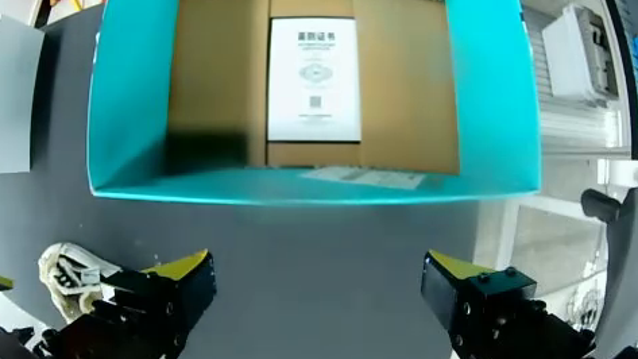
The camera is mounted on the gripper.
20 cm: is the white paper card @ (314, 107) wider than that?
Nope

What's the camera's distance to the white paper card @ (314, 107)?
Around 346 mm

